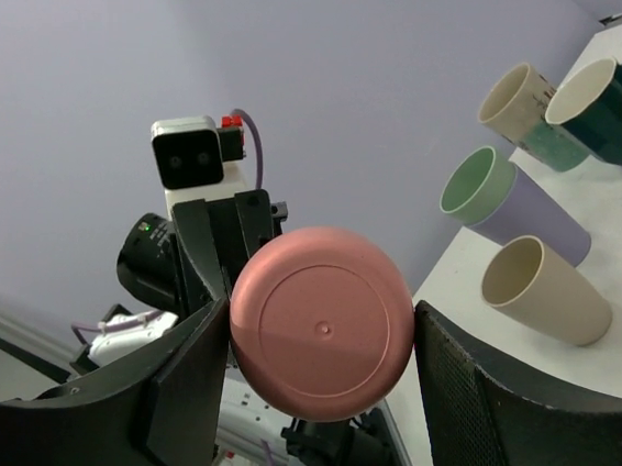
Is the point at (447, 378) set back farther from the camera than the point at (130, 7)?
(A) No
(B) Yes
(A) No
Need depth of the point at (143, 102) from the camera.
(A) 515 mm
(B) 737 mm
(B) 737 mm
Is the point at (202, 457) nearer than 180 mm to the camera or not?
(A) Yes
(B) No
(A) Yes
Tell me which of the point at (223, 293) and the point at (114, 375) is more distant from the lens.
(A) the point at (114, 375)
(B) the point at (223, 293)
(B) the point at (223, 293)
Need depth of the point at (473, 411) from the camera.
(A) 83 mm
(B) 163 mm
(A) 83 mm
The point at (114, 375) is how far from the point at (130, 7)?
(A) 779 mm
(B) 1288 mm
(C) 471 mm
(A) 779 mm
